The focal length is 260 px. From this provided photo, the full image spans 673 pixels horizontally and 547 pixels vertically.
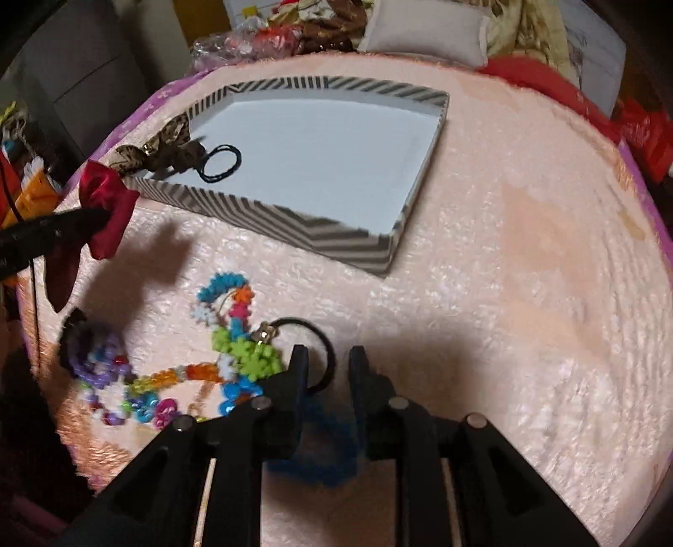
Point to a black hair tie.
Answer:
(320,349)

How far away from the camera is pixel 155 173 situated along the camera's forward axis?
0.248m

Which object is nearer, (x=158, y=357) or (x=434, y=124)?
(x=158, y=357)

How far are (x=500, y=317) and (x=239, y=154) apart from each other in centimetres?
26.0

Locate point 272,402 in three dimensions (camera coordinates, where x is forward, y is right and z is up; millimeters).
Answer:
(77, -17, -37)

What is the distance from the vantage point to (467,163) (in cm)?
18.4

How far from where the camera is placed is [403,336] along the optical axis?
127mm

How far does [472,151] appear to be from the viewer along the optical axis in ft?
0.631

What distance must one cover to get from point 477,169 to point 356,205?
12.1 centimetres

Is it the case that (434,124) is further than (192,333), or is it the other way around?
(434,124)

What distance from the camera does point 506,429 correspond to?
94 mm

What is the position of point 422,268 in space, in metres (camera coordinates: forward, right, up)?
(0.143, 0.057, 0.011)

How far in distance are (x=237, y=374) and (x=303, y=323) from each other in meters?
0.045

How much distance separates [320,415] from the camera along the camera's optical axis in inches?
4.40

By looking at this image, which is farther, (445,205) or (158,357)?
(445,205)

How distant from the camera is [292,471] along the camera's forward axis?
0.333ft

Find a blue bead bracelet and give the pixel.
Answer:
(324,455)

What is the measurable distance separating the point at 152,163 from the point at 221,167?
9.2 cm

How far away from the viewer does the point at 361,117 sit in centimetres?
23.1
